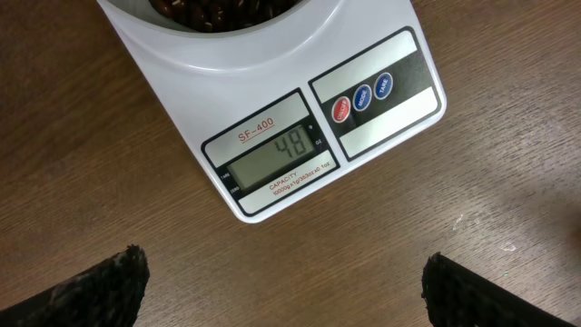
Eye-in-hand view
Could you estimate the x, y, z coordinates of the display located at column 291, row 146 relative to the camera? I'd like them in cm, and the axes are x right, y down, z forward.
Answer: 0.0, -1.1, 18.0
